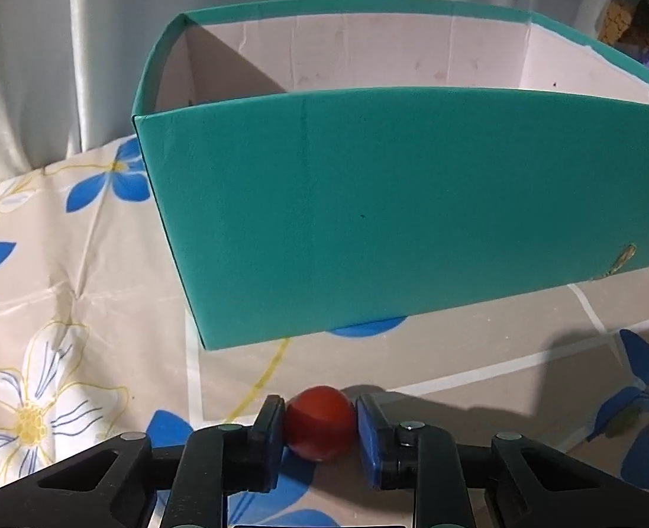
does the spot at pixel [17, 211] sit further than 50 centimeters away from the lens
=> No.
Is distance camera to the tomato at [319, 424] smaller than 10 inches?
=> Yes.
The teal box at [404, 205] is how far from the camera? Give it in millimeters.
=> 156 millimeters.
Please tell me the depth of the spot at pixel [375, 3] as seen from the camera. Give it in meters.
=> 0.286 meters.
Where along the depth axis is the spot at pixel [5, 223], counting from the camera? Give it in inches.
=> 10.7 inches.
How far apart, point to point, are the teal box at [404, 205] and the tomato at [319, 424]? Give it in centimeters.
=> 8.1 centimeters.
